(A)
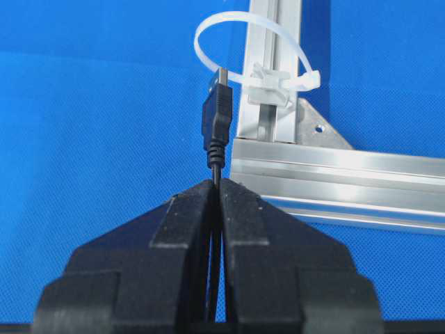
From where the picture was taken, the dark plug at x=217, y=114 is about 16.3 centimeters away.
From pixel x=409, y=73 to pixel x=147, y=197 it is 17.1 centimeters.
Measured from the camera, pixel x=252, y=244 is 8.4 centimeters away.
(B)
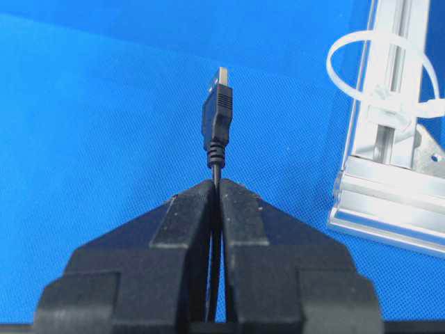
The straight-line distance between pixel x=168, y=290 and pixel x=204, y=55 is 22.8 centimeters.
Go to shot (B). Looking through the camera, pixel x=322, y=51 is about 27.7 centimeters away.
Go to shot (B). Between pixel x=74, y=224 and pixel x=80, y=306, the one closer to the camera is pixel x=80, y=306.
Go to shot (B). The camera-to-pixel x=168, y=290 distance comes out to 6.9 centimeters.
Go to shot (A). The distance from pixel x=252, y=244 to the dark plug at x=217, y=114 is 8.7 centimeters.
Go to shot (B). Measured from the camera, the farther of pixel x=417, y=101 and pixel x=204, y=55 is pixel x=204, y=55.
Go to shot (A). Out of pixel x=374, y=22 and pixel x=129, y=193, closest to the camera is pixel x=129, y=193.
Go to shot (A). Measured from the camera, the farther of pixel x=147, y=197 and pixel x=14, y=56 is pixel x=14, y=56.
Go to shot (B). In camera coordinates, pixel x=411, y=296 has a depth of 21.4 centimeters.
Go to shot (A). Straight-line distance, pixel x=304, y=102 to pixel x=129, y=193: 10.3 centimeters.
